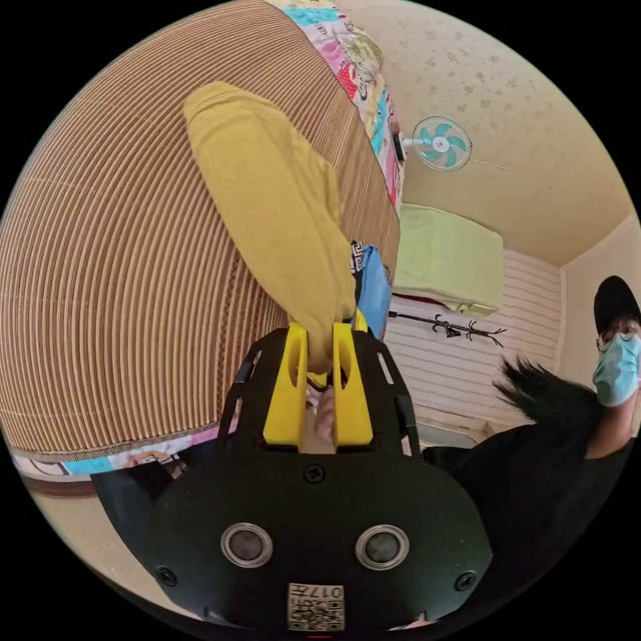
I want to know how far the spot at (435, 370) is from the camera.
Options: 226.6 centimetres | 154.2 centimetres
226.6 centimetres
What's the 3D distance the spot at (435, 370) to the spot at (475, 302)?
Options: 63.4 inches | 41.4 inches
41.4 inches
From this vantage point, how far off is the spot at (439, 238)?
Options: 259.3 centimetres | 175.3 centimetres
175.3 centimetres
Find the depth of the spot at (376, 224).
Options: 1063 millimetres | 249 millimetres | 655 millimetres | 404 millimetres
655 millimetres
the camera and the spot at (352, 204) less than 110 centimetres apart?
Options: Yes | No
Yes
